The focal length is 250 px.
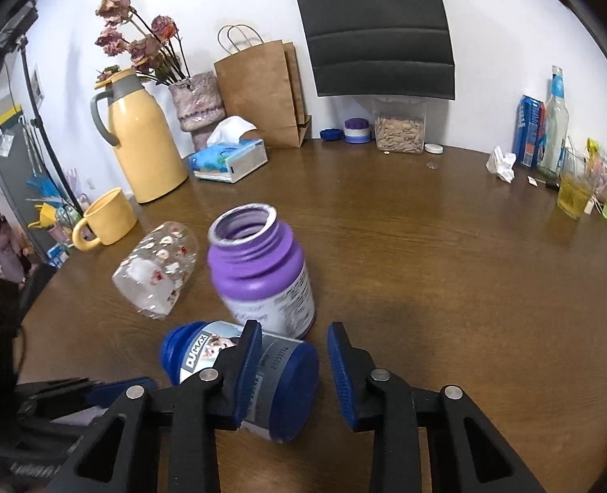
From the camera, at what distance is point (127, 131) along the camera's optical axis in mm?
368

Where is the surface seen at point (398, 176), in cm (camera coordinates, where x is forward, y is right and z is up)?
(36.8, 15.1, 11.2)

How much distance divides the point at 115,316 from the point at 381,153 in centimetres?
51.7

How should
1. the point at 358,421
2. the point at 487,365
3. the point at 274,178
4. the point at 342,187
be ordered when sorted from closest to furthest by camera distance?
the point at 358,421, the point at 487,365, the point at 342,187, the point at 274,178

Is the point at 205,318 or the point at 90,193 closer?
the point at 205,318

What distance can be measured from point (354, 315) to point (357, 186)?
0.221 metres

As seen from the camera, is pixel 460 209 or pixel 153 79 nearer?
pixel 460 209

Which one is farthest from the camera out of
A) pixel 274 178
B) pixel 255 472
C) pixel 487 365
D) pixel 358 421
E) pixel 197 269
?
pixel 274 178

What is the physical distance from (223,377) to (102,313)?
11.44 inches

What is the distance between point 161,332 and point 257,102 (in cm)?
51.2

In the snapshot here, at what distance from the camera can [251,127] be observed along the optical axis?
17.21 inches

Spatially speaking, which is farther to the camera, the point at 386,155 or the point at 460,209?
the point at 386,155

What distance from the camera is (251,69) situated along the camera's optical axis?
0.456 metres

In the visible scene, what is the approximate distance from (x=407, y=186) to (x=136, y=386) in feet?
1.237

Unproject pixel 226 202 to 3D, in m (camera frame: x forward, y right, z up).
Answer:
(0.387, -0.124, 0.072)

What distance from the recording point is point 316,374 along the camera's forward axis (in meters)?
0.138

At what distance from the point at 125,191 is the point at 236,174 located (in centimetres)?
106.7

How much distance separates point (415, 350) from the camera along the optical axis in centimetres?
16.3

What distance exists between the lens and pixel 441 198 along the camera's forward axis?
308mm

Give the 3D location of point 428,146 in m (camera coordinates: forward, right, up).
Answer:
(0.441, 0.257, 0.209)

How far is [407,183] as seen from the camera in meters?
0.348

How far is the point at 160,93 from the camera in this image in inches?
24.19

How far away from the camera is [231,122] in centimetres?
43.6
